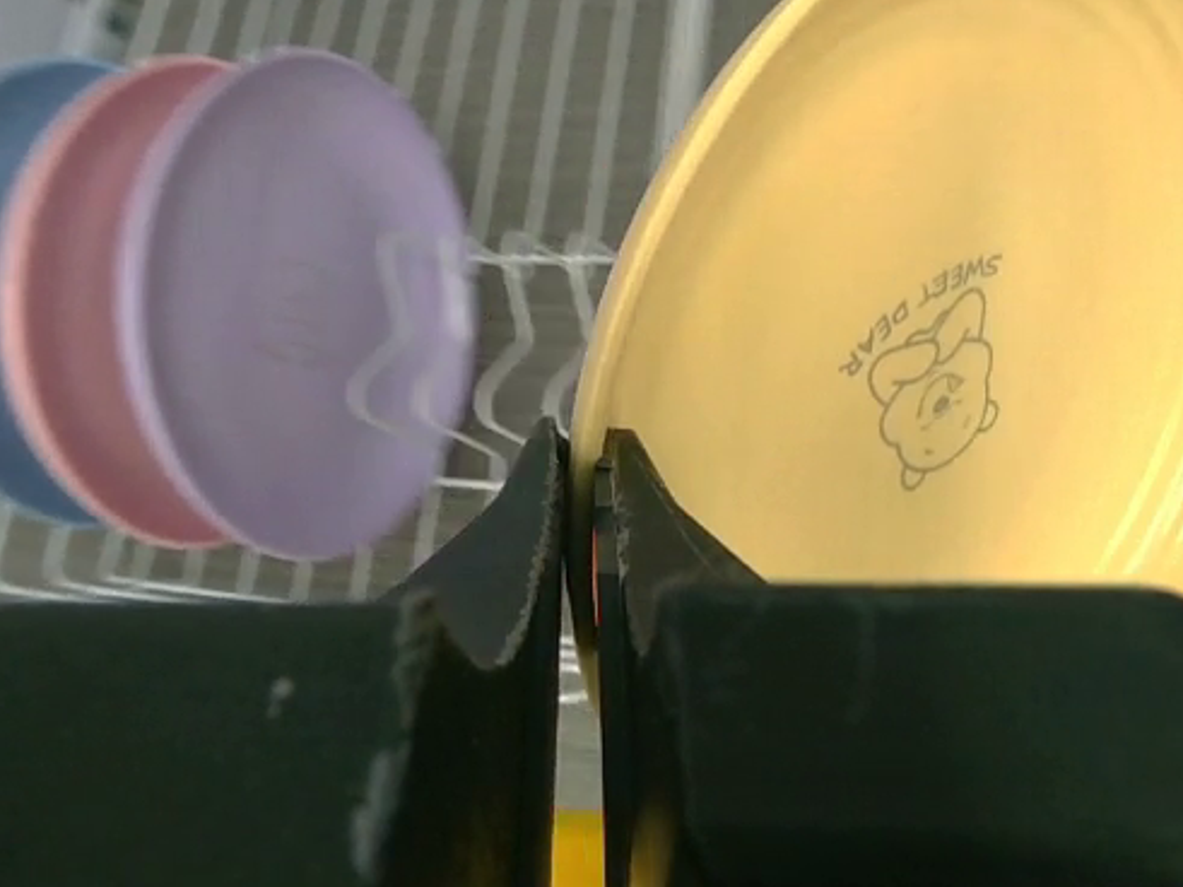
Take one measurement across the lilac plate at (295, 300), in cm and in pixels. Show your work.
Physical size ≈ 19.2 cm
Edge pixels: (296, 51), (296, 557)
Size in pixels = 557 − 51 = 506 px
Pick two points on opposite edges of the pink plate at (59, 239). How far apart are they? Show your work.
Physical size ≈ 15.7 cm
Edge pixels: (108, 521), (113, 77)
Size in pixels = √((113 − 108)² + (521 − 77)²) = 444 px
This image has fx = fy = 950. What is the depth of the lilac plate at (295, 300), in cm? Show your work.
Distance = focal length × physical size ÷ size in pixels = 950 × 19.2 ÷ 506 = 36.0 cm
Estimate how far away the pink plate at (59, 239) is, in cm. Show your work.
Distance = focal length × physical size ÷ size in pixels = 950 × 15.7 ÷ 444 = 33.6 cm
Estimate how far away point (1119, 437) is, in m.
0.218
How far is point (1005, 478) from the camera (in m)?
0.210
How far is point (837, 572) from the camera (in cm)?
19.0
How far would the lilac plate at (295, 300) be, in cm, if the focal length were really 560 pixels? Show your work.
Distance = focal length × physical size ÷ size in pixels = 560 × 19.2 ÷ 506 = 21.2 cm
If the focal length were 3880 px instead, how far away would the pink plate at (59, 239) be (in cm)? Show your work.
Distance = focal length × physical size ÷ size in pixels = 3880 × 15.7 ÷ 444 = 137.2 cm
